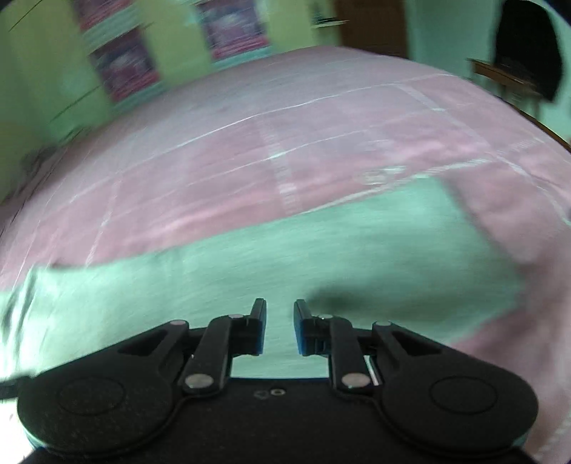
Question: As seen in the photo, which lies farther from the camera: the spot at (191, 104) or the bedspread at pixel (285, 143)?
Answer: the spot at (191, 104)

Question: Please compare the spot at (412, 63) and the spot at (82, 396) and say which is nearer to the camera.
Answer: the spot at (82, 396)

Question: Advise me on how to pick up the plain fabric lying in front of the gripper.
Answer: Pinch it gently at an edge or corner and lift slowly so that it doesn't drag the fabric underneath along with it.

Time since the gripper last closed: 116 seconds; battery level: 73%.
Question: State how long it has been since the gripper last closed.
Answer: It has been 116 seconds since the gripper last closed.

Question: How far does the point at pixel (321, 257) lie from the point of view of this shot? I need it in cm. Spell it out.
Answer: twenty-two centimetres

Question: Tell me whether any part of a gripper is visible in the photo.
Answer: Yes, two black gripper fingers are visible at the bottom edge.

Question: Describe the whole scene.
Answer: A plain grey-green cloth lies spread over a pink patterned fabric on a wide, flat surface that looks like a bed. Two black gripper fingers reach in from the bottom. The blurry background shows pale green walls, colourful panels and a dark object at the upper right.

